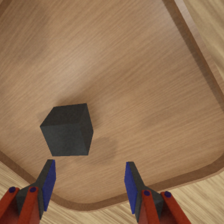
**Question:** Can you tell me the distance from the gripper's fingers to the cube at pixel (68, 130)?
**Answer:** Around 0.045 m

